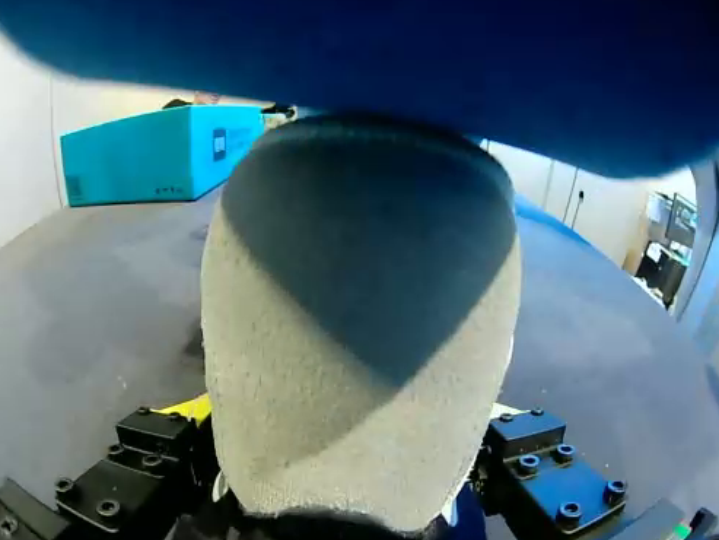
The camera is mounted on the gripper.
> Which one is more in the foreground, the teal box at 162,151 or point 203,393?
point 203,393
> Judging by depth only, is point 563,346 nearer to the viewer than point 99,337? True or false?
false
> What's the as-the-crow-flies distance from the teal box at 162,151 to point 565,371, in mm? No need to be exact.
515 mm
